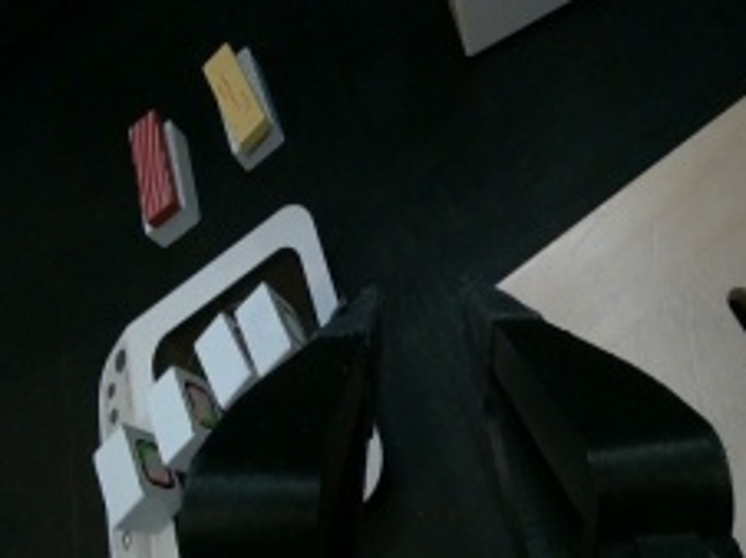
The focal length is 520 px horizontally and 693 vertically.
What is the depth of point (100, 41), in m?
0.567
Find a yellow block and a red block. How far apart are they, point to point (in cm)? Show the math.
Yellow block: at (245, 117), depth ≈ 39.1 cm
Red block: at (156, 183), depth ≈ 40.1 cm
Offset across the image ≈ 8.1 cm
Depth offset = 40.1 - 39.1 = 1.0 cm
Total distance = sqrt(offset across the image^2 + depth offset^2) = sqrt(8.1^2 + 1.0^2) = 8.2 cm
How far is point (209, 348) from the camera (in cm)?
28.8
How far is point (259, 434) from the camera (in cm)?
7.9
